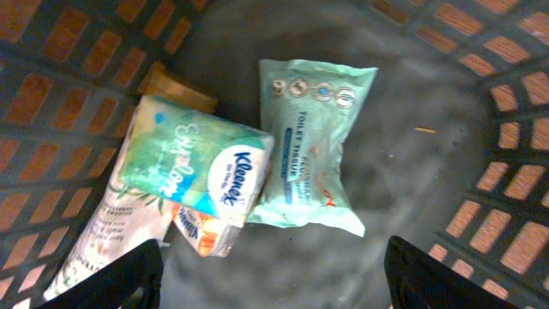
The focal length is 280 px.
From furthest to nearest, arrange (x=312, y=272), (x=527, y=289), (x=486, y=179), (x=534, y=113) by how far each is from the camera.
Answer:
(x=312, y=272), (x=486, y=179), (x=534, y=113), (x=527, y=289)

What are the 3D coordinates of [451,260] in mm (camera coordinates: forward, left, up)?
(171, -109, -65)

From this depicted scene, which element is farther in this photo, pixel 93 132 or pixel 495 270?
pixel 93 132

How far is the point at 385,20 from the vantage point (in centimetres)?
19.3

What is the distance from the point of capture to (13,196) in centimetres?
15.5

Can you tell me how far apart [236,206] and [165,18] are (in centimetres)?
12.7

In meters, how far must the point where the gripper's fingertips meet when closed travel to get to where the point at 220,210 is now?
0.06

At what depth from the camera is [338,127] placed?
0.18 meters

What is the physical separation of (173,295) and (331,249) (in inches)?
5.30

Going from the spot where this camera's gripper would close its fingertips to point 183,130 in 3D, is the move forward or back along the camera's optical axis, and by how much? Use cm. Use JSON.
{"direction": "forward", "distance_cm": 5.2}

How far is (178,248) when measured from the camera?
226 mm

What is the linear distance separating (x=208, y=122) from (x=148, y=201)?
8.9 cm

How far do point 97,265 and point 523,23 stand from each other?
294 millimetres

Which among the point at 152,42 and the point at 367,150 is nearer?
the point at 152,42

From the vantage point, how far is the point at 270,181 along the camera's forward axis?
174mm

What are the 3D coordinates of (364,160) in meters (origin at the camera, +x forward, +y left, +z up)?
(0.212, -0.068, -0.004)

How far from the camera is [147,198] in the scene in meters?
0.20

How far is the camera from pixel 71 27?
12.9 cm

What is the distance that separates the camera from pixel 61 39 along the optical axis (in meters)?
0.13

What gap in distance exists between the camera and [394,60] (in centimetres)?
20.6

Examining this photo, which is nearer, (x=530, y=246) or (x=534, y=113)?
(x=530, y=246)

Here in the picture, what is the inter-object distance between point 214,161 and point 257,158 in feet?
0.08

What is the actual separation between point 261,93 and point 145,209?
117 mm

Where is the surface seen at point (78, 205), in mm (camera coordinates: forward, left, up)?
(206, 147, -38)

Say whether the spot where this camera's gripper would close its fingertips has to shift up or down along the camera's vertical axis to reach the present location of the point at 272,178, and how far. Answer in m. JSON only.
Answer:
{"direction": "up", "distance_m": 0.019}

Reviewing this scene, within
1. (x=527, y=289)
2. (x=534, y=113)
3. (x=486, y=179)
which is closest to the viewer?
(x=527, y=289)

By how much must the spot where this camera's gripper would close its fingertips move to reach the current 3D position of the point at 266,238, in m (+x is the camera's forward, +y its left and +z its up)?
(0.125, 0.006, -0.032)
